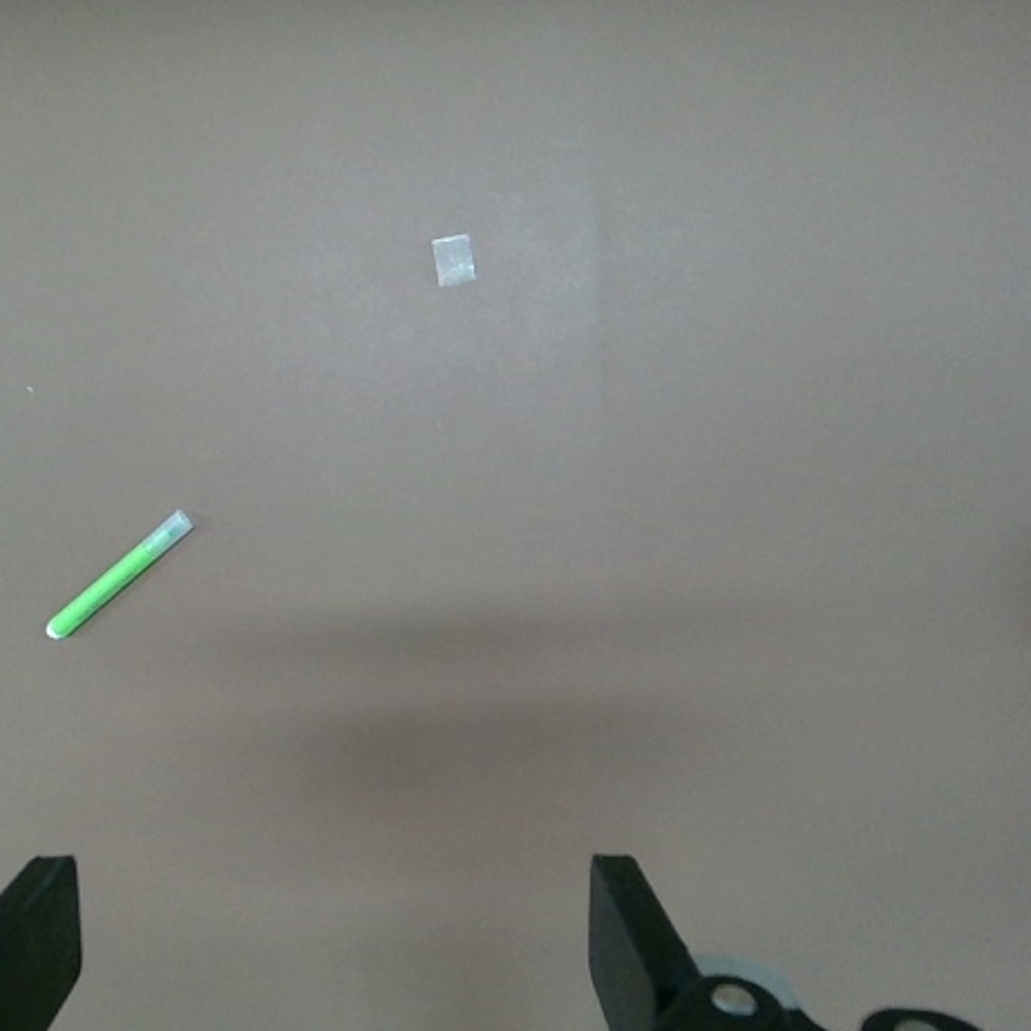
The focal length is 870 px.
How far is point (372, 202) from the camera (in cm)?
55.9
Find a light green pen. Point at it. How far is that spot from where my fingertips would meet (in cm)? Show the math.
Where the fingertips would meet: pixel (337, 874), depth: about 16.4 cm
Light green pen: pixel (117, 580), depth: about 61.0 cm
Ahead = object depth - fingertip depth = 61.0 - 16.4 = 44.6 cm
Right of the fingertips: about -18.3 cm
Down from the fingertips: about -3.9 cm
Straight-line distance = sqrt(ahead^2 + right^2 + down^2) = sqrt(44.6^2 + (-18.3)^2 + (-3.9)^2) = 48.4 cm
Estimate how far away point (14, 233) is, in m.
0.584
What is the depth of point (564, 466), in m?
0.572
